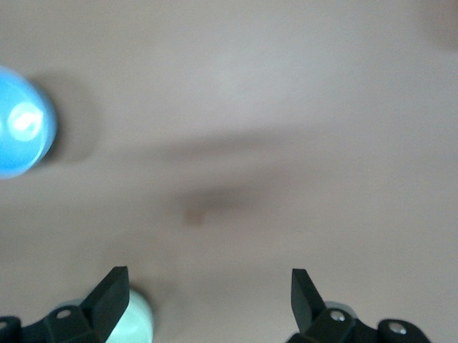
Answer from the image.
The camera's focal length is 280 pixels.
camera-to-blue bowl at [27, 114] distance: 0.39 m
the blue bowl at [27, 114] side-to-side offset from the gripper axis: left by 0.28 m
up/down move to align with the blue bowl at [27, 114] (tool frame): up by 0.12 m
